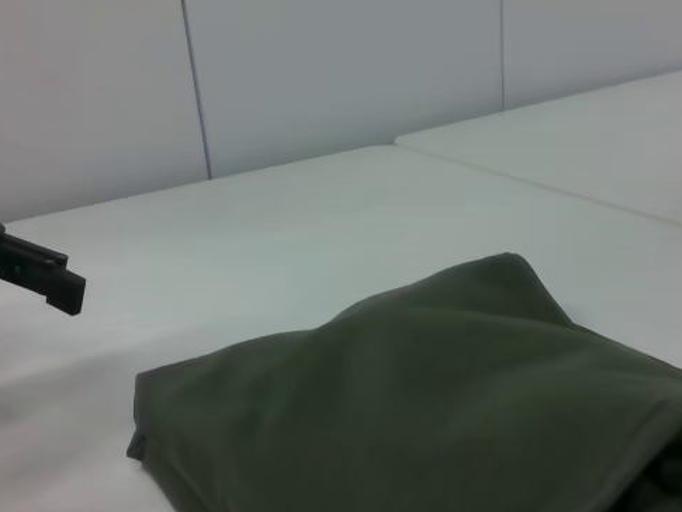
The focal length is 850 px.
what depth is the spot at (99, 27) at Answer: Roughly 84.1 cm.
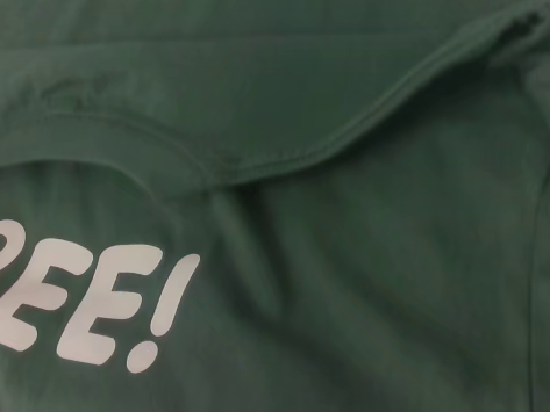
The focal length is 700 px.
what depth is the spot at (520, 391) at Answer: Roughly 21.9 cm.
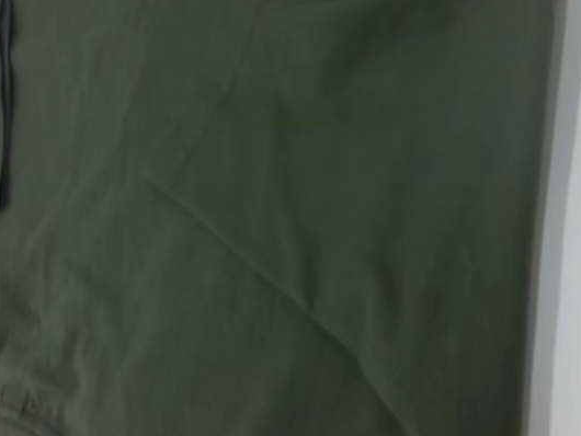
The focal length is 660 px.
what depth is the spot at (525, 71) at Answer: Roughly 22.5 cm.
